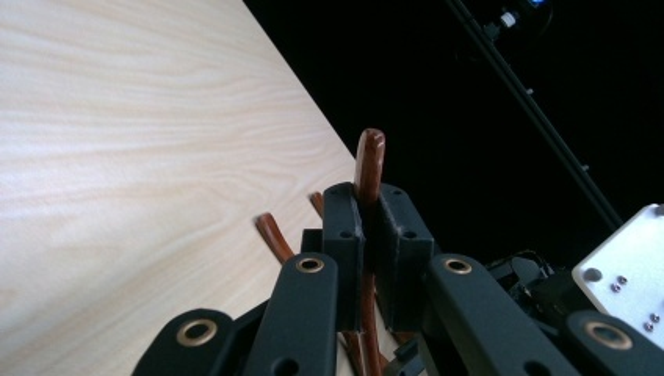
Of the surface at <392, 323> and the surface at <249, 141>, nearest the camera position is the surface at <392, 323>.
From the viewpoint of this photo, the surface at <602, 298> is 0.168 m away.
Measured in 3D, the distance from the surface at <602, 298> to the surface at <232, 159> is 0.250 m.
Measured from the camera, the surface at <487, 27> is 1.117 m away.
